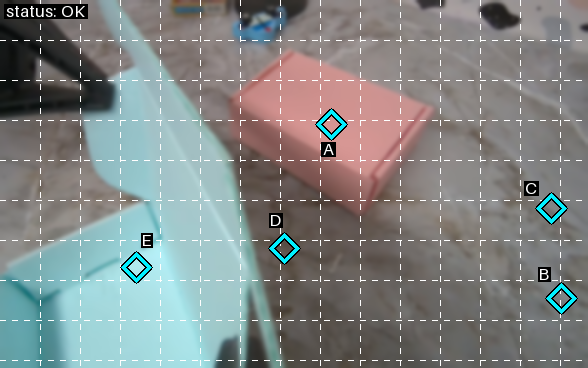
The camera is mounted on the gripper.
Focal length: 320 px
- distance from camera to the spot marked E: 0.233 metres
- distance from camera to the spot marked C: 0.296 metres
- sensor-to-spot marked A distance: 0.284 metres
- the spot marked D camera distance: 0.260 metres
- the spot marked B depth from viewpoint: 0.253 metres
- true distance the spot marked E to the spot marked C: 0.328 metres
